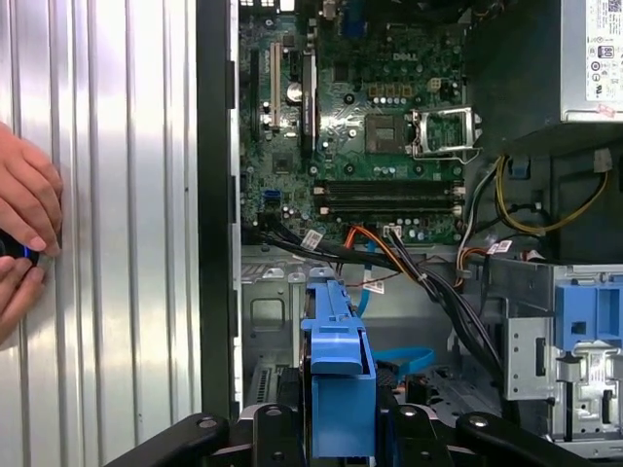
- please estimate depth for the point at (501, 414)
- That's 307 mm.
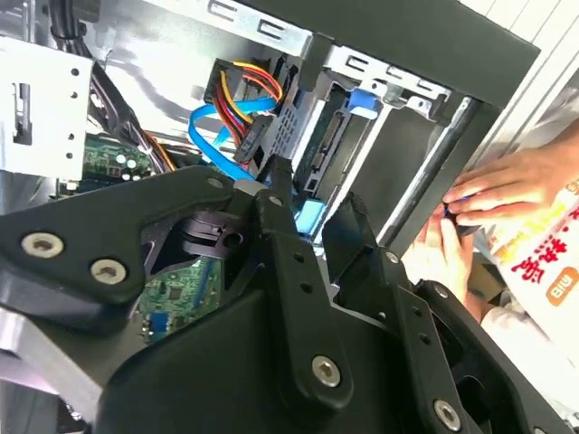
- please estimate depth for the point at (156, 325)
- That's 451 mm.
